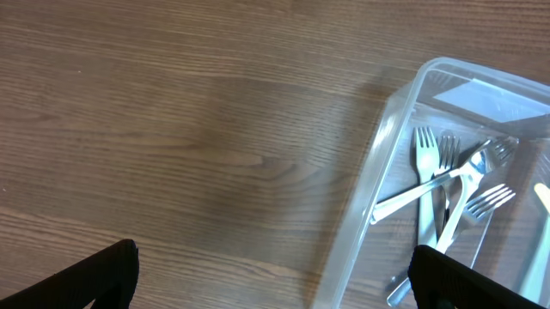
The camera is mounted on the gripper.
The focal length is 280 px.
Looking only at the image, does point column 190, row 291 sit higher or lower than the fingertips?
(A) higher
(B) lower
(B)
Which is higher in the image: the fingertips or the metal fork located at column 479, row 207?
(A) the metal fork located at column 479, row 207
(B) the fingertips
(A)
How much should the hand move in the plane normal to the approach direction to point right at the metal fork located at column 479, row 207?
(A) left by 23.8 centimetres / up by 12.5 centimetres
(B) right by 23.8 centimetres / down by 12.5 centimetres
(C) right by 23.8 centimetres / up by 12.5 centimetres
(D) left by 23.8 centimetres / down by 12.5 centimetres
(B)
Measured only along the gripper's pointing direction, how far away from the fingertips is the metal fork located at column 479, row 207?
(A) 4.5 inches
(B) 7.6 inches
(B)
